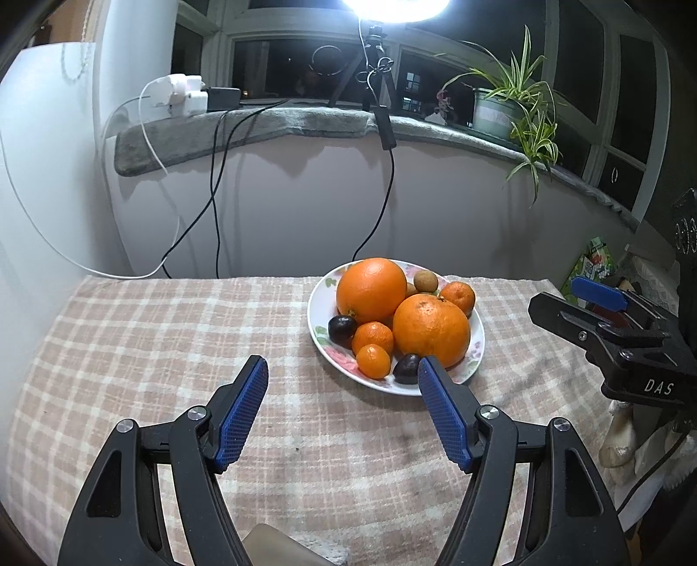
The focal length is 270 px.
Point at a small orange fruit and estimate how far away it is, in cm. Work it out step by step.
Pixel: (373, 360)
Endpoints: (360, 348), (387, 375)
Size in the image = √((387 - 360)² + (375 - 348)²) = 38 px
True size ≈ 2.9 cm
Depth = focal length × true size / size in the image = 270 × 2.9 / 38 = 20.6 cm
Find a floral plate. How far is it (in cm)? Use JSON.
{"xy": [323, 299], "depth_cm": 26.7}
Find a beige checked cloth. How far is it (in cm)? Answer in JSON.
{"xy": [344, 463], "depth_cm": 17.2}
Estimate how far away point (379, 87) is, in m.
0.332
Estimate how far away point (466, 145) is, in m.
0.375
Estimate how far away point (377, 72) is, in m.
0.337
